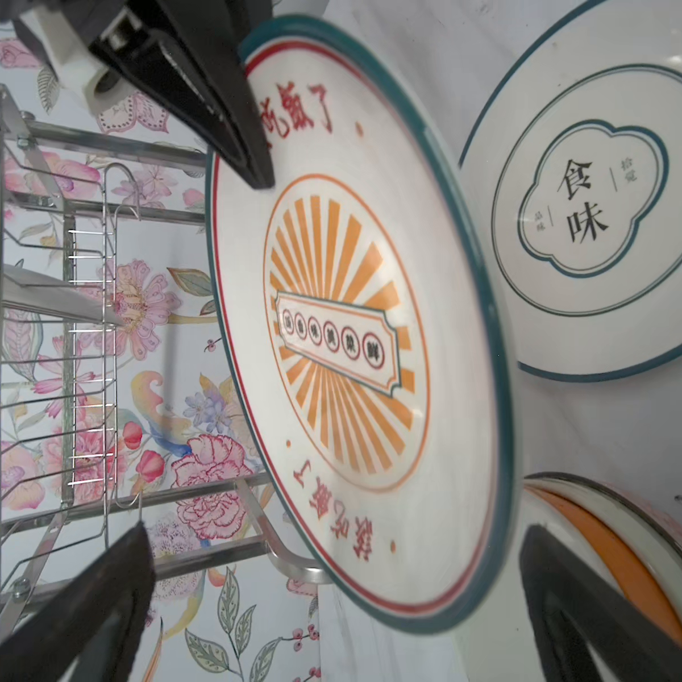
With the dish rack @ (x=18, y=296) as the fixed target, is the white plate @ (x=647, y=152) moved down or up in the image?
Down.
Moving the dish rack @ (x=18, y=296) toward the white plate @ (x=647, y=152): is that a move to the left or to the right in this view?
Right.
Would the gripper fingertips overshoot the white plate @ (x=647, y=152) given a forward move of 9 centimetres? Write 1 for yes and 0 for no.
0
